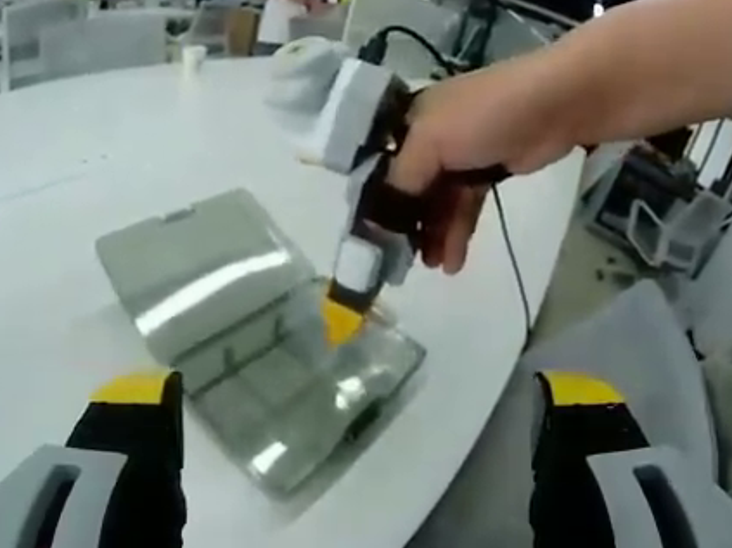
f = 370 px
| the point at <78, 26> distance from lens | 621 millimetres |
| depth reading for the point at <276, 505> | 211 millimetres |
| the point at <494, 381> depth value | 343 millimetres |
